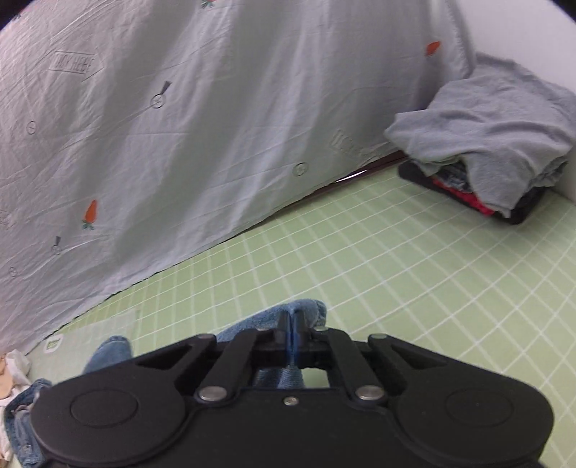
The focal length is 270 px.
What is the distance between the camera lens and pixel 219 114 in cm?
41.0

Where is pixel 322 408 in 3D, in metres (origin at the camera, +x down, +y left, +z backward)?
(0.035, -0.006, -0.052)

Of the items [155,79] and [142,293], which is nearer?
[155,79]

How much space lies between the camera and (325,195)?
0.55 meters

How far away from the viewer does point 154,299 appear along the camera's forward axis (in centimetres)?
45.0

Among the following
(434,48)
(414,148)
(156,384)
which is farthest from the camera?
(434,48)

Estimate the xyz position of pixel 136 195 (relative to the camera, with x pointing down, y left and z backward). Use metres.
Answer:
(-0.106, 0.307, -0.449)

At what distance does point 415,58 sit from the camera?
417 millimetres

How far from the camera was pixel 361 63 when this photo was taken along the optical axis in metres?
0.39

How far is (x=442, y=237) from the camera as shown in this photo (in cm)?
35.8

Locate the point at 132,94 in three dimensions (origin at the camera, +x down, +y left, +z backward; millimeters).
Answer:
(-274, 285, -349)

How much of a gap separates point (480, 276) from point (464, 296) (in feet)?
0.14

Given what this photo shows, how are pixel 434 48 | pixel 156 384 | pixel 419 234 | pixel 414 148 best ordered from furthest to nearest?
1. pixel 434 48
2. pixel 419 234
3. pixel 414 148
4. pixel 156 384

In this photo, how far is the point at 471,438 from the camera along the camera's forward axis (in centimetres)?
3.5

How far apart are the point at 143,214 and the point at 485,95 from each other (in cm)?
67.1

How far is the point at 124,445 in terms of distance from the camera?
3.3 cm

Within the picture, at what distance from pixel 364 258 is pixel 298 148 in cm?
23.0

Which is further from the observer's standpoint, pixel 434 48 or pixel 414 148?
pixel 434 48

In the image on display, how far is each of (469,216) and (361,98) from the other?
0.29 m

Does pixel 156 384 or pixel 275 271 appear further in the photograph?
pixel 275 271

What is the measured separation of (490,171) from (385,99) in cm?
30.1

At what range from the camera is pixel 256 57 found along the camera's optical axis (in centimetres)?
36.6

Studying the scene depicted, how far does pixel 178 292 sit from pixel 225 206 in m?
0.19
